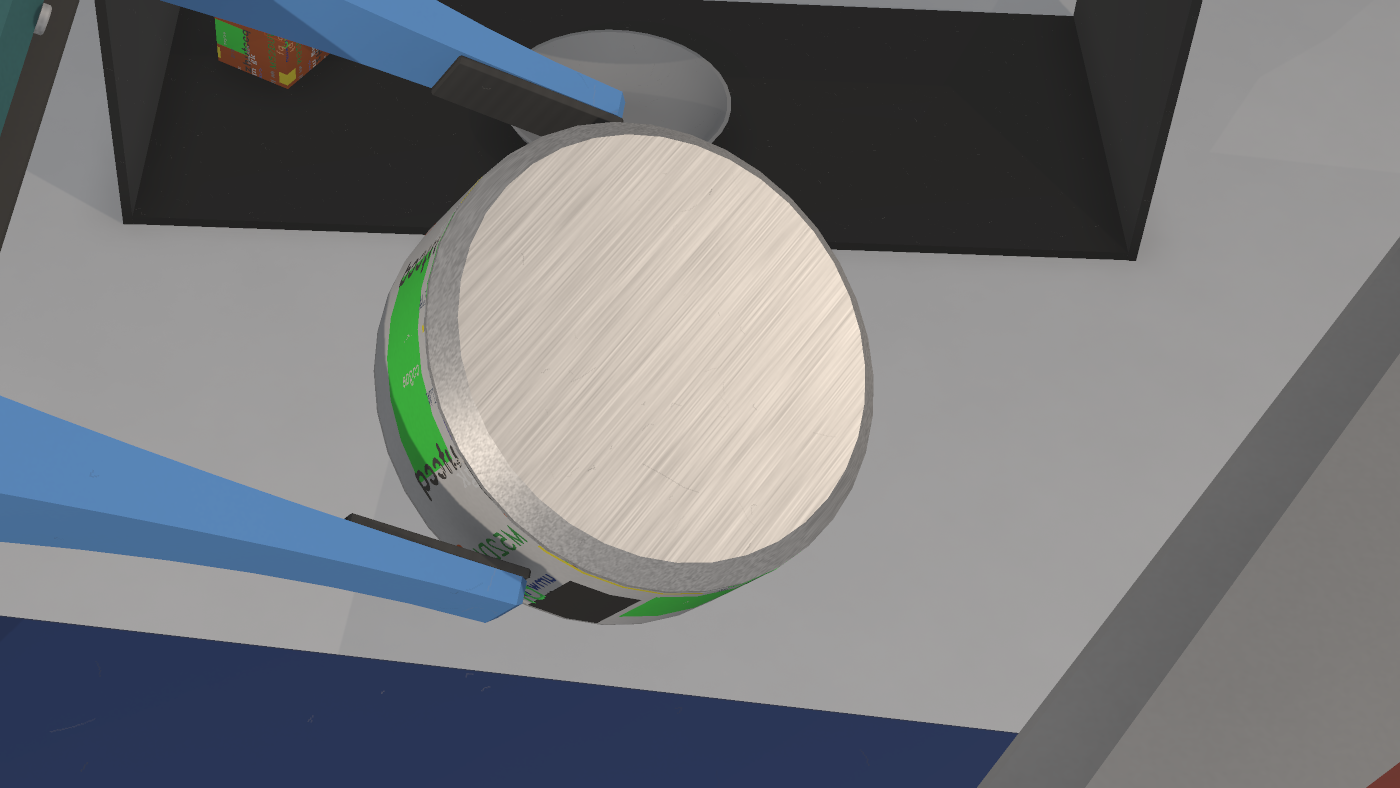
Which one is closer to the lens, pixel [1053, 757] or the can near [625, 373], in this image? pixel [1053, 757]
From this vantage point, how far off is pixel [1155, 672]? approx. 8.9 in
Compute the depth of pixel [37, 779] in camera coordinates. approx. 22.6 in
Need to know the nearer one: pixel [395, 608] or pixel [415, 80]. pixel [415, 80]
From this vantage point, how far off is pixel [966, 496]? approx. 62.4 in
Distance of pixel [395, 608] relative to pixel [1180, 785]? approx. 51.7 in
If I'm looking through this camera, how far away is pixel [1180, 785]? approx. 7.6 in
